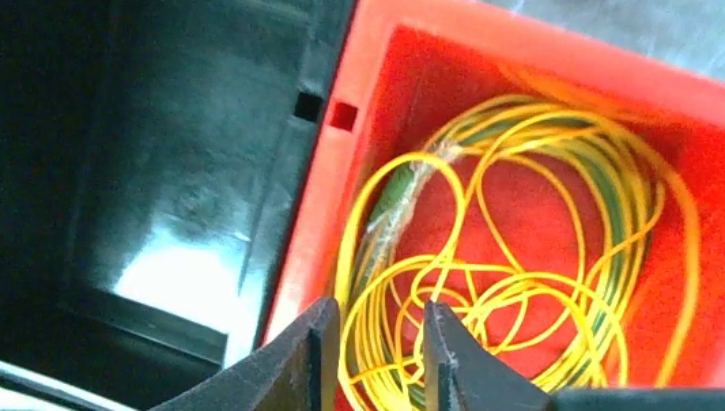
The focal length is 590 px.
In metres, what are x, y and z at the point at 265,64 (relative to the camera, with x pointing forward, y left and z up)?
(0.231, 0.036, 0.053)

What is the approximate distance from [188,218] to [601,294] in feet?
0.534

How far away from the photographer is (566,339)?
217mm

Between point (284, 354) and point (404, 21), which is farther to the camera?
point (404, 21)

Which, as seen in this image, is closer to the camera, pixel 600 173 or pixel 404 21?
pixel 404 21

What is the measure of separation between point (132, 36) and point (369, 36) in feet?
0.439

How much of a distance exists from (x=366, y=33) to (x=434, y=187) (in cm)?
8.7

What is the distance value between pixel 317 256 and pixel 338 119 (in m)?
0.035

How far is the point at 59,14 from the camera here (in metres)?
0.210

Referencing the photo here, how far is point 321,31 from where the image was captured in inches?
5.80

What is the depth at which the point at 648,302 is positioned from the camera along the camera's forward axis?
185 millimetres

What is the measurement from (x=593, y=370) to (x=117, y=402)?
0.563ft

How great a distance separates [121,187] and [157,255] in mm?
31

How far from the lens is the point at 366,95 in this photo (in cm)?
14.6

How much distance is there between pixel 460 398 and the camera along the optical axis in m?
0.081

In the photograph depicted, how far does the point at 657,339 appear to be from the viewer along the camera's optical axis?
0.170m

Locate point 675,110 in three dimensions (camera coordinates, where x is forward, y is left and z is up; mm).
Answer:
(135, -74, 22)

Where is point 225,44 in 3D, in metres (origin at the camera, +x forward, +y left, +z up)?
(0.233, 0.052, 0.061)

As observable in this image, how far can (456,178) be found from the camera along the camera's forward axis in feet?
0.676

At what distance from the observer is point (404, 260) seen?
222mm

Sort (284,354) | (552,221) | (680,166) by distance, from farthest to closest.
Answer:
(552,221) → (680,166) → (284,354)

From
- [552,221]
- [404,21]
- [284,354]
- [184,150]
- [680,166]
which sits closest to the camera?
[284,354]

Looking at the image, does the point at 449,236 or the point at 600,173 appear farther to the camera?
the point at 449,236
